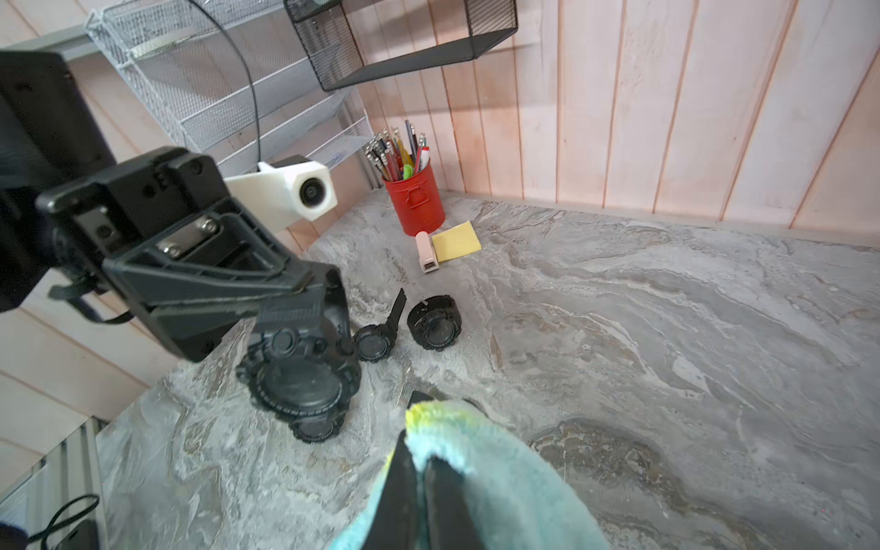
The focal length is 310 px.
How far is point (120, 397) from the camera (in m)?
0.571
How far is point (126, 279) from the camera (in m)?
0.147
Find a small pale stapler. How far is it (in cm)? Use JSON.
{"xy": [426, 253], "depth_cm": 52.1}
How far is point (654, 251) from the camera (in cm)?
40.7
